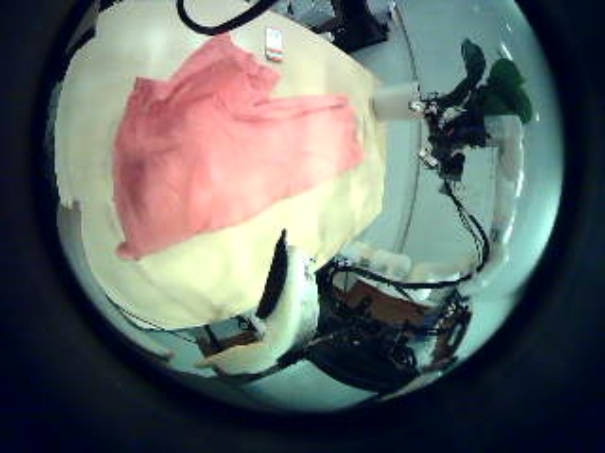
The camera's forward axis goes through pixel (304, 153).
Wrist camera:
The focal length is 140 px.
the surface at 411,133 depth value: 97.4 cm.
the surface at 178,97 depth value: 11.8 cm.
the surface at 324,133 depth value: 37.5 cm.
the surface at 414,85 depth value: 46.1 cm.
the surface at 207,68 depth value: 13.7 cm.
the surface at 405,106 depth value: 50.6 cm.
